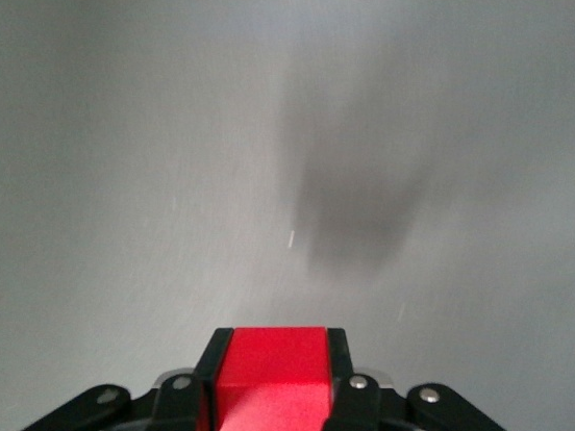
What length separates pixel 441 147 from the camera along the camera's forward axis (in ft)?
0.609

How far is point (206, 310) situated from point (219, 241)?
0.043m

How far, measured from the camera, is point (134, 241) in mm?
219

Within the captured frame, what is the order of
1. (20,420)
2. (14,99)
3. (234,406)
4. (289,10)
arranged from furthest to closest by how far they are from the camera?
(20,420) > (14,99) > (289,10) > (234,406)

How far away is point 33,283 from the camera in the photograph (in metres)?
0.235

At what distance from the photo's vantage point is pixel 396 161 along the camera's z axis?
190mm

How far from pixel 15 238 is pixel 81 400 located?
0.517ft

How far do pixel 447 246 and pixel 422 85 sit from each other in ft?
0.258

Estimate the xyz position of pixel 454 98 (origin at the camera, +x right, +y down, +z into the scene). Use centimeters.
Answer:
(7.6, -5.3, 17.9)

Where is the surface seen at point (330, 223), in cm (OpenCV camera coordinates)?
(2.2, 0.4, 20.3)

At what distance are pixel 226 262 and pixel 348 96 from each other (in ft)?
0.346

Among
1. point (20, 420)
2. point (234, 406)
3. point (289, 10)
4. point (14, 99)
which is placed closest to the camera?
point (234, 406)

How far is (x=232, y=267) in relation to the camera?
21.6 centimetres

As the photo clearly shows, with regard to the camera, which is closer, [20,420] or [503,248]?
[503,248]

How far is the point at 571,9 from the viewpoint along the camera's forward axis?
164 mm

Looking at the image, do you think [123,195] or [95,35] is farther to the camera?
[123,195]

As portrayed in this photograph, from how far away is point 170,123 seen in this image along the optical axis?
19.9 centimetres

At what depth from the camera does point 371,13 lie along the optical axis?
17.4cm

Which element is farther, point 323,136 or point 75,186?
point 75,186

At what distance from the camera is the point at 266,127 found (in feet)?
0.635

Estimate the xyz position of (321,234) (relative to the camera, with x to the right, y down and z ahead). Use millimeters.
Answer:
(17, 10, 205)

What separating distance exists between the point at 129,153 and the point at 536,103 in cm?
19.4

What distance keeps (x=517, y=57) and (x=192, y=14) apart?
14.6 cm
